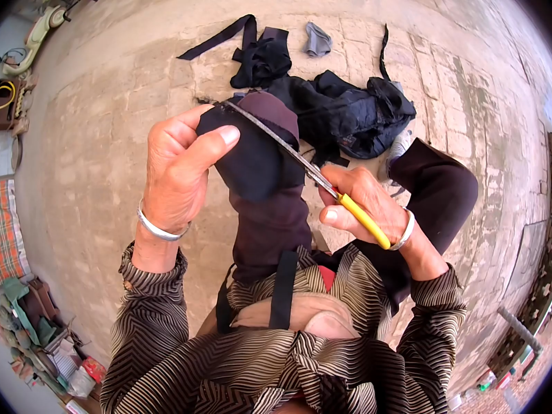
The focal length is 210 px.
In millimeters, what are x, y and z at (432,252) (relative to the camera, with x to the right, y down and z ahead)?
(201, 58, 213)

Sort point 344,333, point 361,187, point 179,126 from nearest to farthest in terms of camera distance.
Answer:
point 179,126 → point 361,187 → point 344,333

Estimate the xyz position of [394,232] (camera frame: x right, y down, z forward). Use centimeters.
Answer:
(13.0, 2.7, 20.6)

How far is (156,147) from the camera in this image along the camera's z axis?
0.14 m

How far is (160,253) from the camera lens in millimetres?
204

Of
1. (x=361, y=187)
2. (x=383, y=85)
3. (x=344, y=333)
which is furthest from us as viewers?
(x=383, y=85)

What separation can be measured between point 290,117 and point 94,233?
3.931 ft

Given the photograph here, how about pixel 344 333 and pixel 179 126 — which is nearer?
pixel 179 126

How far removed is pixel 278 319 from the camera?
29.1 cm

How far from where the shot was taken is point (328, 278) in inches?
13.39

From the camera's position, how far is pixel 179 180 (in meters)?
0.14

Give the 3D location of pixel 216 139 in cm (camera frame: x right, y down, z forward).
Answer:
(-4.1, -4.7, 13.8)

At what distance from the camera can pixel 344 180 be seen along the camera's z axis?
214 mm

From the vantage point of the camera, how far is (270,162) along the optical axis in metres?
0.18

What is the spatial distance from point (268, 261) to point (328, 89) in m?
0.57

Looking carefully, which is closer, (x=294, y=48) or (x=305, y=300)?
(x=305, y=300)

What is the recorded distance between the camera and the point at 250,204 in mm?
333

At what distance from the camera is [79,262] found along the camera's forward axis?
919mm

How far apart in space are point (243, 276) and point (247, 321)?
9.0cm

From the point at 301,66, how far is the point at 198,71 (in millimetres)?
412

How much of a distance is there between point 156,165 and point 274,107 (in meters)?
0.22

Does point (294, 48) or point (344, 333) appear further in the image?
point (294, 48)

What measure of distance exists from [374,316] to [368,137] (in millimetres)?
574
